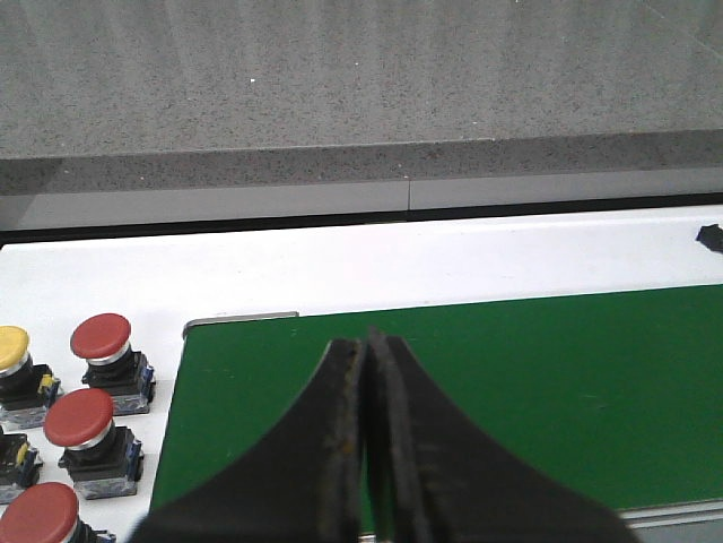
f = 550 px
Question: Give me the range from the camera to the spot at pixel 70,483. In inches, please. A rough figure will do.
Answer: 14

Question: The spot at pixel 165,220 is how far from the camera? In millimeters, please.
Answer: 565

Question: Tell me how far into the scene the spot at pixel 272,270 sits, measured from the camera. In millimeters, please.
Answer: 520

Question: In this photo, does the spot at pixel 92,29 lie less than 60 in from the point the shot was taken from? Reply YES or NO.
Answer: YES

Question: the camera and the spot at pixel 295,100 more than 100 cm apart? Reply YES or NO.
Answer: NO

